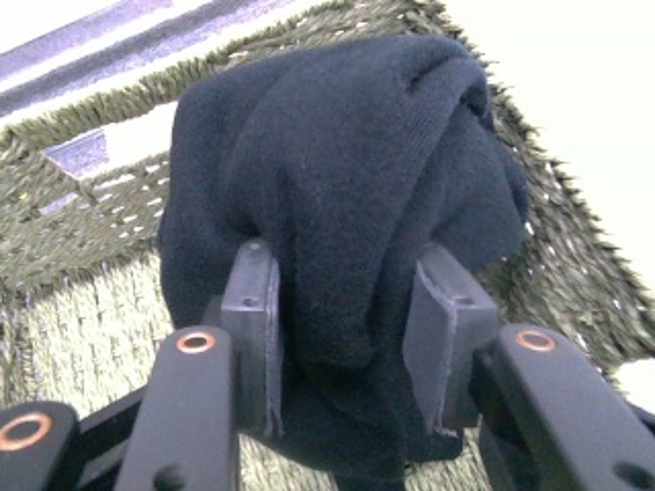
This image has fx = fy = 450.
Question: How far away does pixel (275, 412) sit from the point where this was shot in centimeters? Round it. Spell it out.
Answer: eight centimetres

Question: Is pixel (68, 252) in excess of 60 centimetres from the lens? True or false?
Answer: false

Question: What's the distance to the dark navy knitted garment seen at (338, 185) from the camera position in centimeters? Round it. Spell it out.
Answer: eight centimetres

